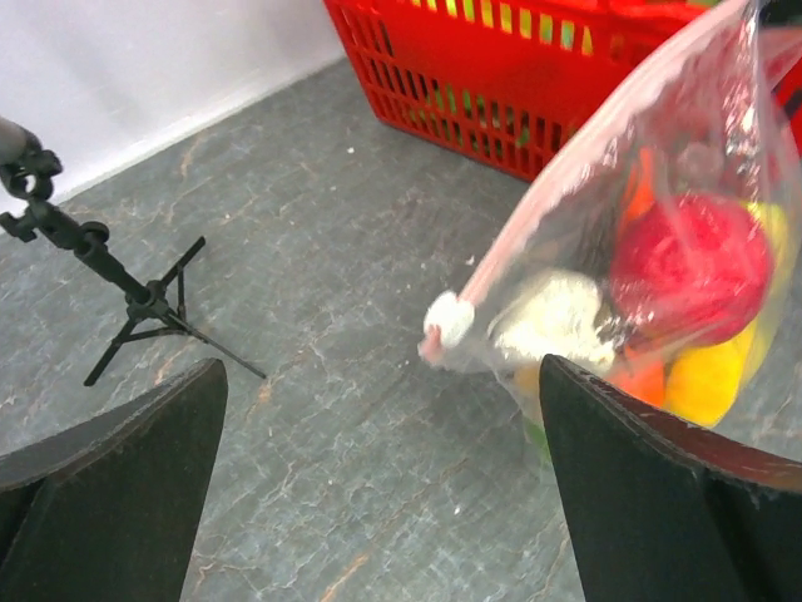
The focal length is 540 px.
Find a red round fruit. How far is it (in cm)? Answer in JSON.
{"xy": [691, 262], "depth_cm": 21.7}
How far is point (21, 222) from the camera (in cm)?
36.8
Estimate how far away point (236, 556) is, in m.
0.437
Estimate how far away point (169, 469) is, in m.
0.110
